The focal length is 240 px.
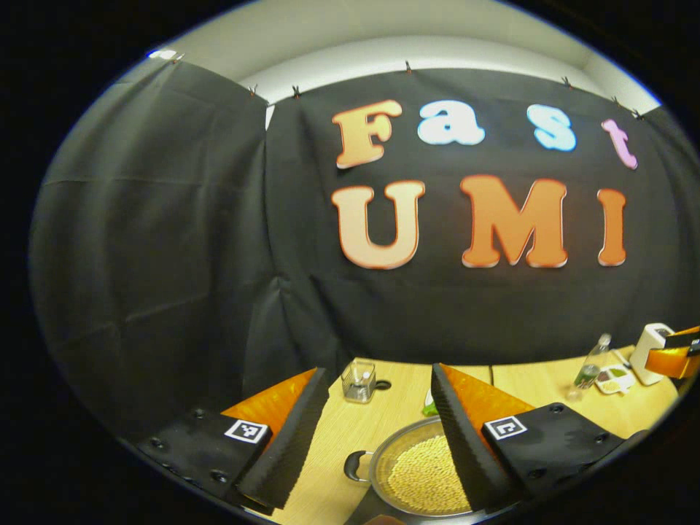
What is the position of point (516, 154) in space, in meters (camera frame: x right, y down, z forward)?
(0.420, -0.324, 0.417)

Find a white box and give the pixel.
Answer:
(650, 337)

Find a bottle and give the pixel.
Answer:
(590, 368)

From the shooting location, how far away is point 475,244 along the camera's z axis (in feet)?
1.707

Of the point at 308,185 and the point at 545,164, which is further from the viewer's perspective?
the point at 308,185

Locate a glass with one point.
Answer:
(359, 381)

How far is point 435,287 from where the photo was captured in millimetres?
591

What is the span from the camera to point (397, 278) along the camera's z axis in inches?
25.27

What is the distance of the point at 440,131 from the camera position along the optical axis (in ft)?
1.650

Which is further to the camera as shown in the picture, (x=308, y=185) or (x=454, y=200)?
(x=308, y=185)

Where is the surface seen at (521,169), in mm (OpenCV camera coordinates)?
(430, -275, 422)

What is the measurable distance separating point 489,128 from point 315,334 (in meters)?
0.950

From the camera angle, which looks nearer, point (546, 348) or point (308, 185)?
point (546, 348)

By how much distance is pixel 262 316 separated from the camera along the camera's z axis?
76.1cm

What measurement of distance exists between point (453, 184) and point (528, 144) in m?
0.268

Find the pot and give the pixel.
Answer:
(420, 474)

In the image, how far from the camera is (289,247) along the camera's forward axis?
0.821 m

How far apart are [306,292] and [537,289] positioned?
75.1 cm

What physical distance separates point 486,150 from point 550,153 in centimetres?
19.2

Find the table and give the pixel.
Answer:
(343,430)

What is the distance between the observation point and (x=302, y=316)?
815 millimetres

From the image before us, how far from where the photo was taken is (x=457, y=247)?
54.6cm
